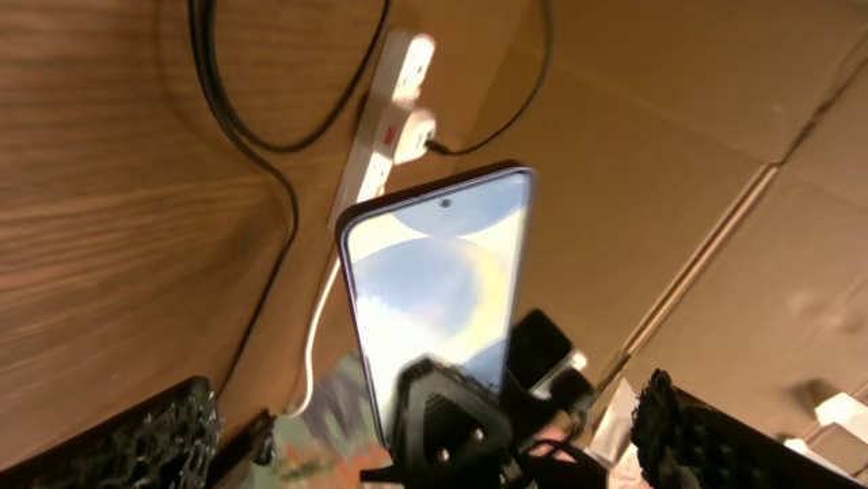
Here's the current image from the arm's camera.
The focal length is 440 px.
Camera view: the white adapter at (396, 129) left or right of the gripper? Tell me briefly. Left, as far as I can tell.
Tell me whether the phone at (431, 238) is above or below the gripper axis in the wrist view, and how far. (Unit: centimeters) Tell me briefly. Approximately 0.6 centimeters up.
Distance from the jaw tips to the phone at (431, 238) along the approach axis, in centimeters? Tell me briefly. Something like 7.0 centimeters.
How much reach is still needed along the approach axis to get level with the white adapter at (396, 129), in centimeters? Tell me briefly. About 31.6 centimeters along the axis.
